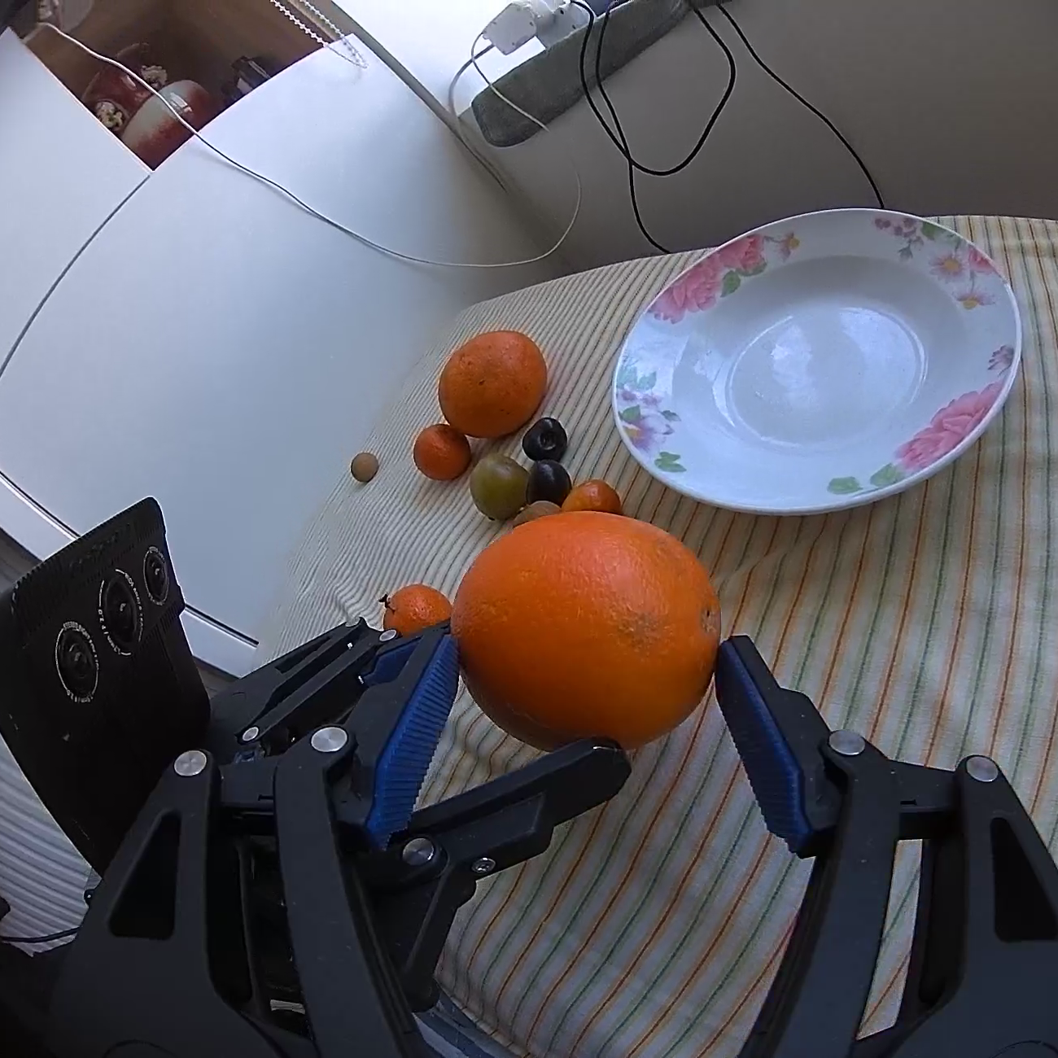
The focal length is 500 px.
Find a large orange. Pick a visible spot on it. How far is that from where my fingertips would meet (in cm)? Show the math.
Where the fingertips would meet: pixel (586, 653), depth ≈ 12.9 cm
Large orange: pixel (588, 627), depth ≈ 10.0 cm
Ahead = object depth - fingertip depth = 10.0 - 12.9 = -2.9 cm
Right of the fingertips ≈ 0.0 cm
Down from the fingertips ≈ -1.4 cm
Distance = √(ahead² + right² + down²) = √((-2.9)² + 0.0² + (-1.4)²) = 3.2 cm
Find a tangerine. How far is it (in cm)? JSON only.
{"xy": [417, 609], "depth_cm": 22.4}
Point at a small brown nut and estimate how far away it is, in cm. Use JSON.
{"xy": [364, 466], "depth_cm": 41.5}
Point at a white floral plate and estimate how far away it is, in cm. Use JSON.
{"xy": [819, 359], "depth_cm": 19.0}
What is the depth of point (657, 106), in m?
0.354
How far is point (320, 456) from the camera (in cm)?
45.3
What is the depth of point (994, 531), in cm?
11.7
